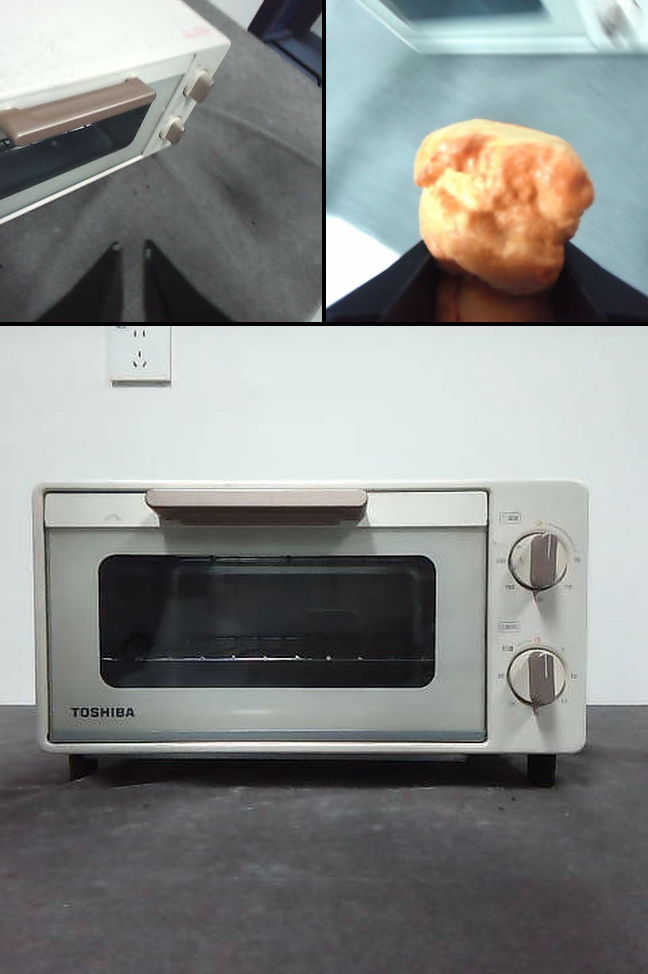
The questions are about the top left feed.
Q1. Not the pixel distance, the real one: how far is the oven at pixel (34, 48) from the spot at (114, 32), in cm? Roughly is fine. Leave out the unit.
A1. 8

Q2. Am I right that the spot at (85, 263) is closer to the camera than the oven at pixel (34, 48), or not? Write 1 for yes and 0 for no.
A2. 0

Q3. what's the real distance the spot at (45, 184) to the spot at (85, 263)
Give it in cm. Roughly is fine. Leave out the unit.
A3. 10

Q4. Which would the camera see as farther away: the spot at (45, 184) or the spot at (109, 266)?
A4. spot at (45, 184)

Q5. Pick the farther one: the spot at (251, 221) or the spot at (114, 32).
A5. spot at (251, 221)

Q6. What's the spatial distance between the spot at (143, 76) and the spot at (251, 221), in cm? Roughly is fine. Leave out the unit.
A6. 30

Q7. What's the camera's distance to the spot at (143, 76), in cm? Roughly is fine. Leave out the unit.
A7. 33

